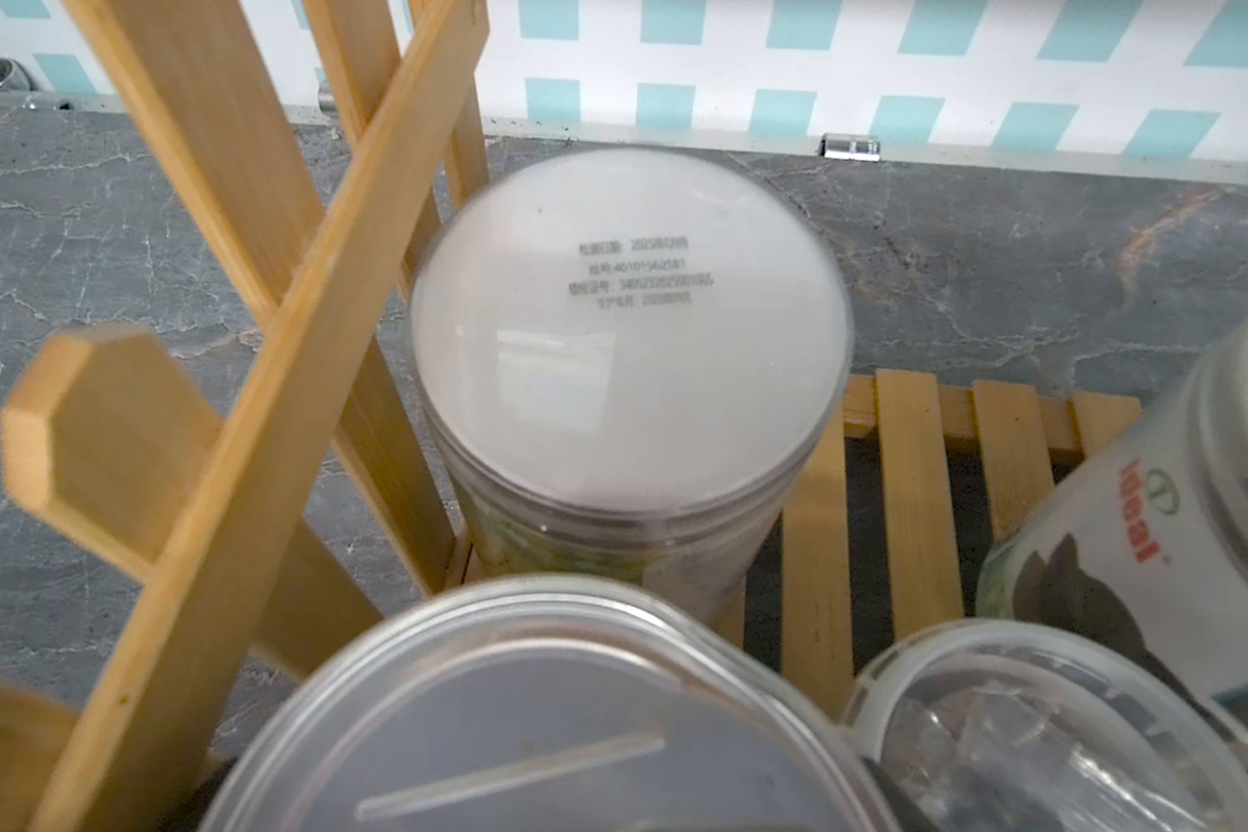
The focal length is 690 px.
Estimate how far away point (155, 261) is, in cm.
31.7
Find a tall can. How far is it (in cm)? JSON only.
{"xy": [627, 300], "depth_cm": 13.5}
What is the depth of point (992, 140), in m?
0.349
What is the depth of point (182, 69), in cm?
7.5
